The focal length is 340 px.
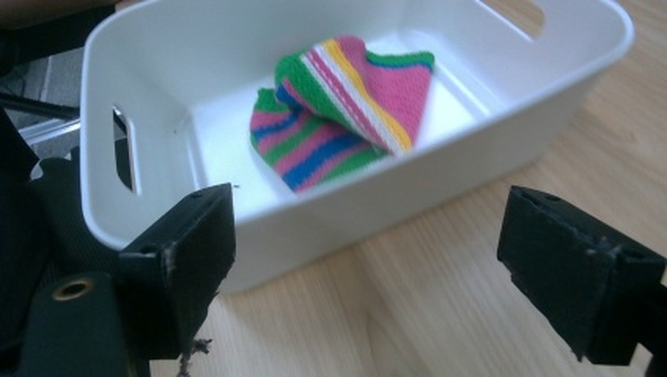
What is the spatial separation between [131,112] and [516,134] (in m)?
0.251

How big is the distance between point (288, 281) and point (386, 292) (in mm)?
60

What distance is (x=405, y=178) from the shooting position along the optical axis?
17.3cm

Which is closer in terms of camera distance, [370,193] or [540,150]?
[370,193]

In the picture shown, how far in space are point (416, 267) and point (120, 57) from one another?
0.812ft

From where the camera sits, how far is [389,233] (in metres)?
0.223

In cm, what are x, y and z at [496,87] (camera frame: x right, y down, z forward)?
(13.3, -8.2, 27.7)

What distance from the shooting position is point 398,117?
0.868 feet

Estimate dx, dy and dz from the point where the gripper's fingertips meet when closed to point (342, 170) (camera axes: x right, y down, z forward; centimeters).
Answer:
(-0.2, -1.9, 13.8)

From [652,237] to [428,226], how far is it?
5.11 inches

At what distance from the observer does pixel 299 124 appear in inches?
10.80

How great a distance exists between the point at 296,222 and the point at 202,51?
0.621 ft

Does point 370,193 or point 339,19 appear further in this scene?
point 339,19

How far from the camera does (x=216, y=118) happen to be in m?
0.298

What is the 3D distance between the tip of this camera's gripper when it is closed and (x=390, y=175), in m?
0.057

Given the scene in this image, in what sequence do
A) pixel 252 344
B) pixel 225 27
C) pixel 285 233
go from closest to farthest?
1. pixel 285 233
2. pixel 252 344
3. pixel 225 27

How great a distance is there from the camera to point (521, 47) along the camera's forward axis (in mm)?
245

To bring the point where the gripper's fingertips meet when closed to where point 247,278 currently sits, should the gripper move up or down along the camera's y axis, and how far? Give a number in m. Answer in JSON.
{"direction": "down", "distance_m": 0.046}

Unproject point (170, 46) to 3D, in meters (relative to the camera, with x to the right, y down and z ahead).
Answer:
(-0.124, -0.109, 0.260)

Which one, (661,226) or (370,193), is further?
(661,226)

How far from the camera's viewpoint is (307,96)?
0.258 meters

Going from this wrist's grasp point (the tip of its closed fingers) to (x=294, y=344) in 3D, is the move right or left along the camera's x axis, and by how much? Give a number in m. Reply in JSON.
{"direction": "left", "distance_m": 0.030}

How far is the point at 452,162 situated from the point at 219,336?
0.166 metres

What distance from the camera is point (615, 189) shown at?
22.2 centimetres

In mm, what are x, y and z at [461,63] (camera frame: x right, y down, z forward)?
(113, -109, 299)

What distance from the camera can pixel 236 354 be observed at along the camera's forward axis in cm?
19.5

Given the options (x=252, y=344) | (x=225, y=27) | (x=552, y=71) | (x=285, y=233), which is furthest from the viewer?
(x=225, y=27)
